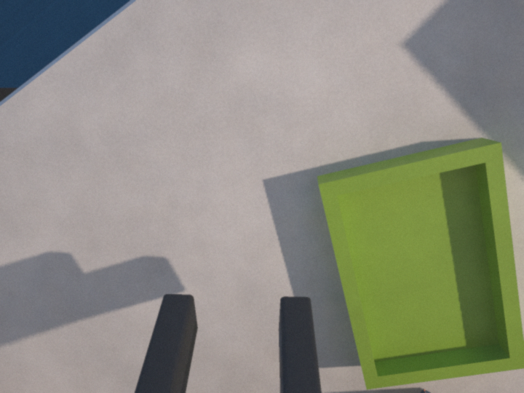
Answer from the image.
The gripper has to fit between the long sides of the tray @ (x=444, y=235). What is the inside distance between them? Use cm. 5 centimetres.
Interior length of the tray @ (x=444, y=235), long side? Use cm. 7 centimetres.
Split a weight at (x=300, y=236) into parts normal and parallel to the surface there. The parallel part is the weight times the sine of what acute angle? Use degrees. 0 degrees.
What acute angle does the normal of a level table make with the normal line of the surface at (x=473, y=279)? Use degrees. 0 degrees.
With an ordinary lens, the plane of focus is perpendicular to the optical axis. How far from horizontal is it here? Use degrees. 17 degrees.
